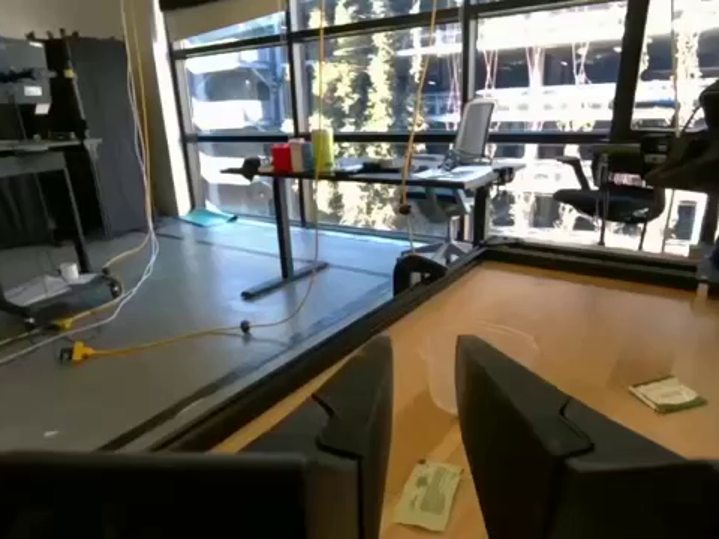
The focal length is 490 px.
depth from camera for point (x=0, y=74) 99.6in
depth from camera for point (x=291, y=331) 98.8in
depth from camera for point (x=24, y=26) 131.9in
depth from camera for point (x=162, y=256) 149.2in
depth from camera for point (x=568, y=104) 113.8in
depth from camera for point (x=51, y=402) 76.3in
